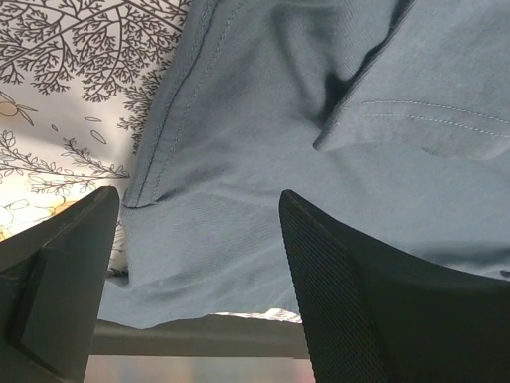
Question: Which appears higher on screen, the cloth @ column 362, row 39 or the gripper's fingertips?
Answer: the cloth @ column 362, row 39

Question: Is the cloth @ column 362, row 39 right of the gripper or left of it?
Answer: right

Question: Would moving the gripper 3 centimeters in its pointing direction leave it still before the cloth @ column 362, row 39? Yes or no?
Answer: no

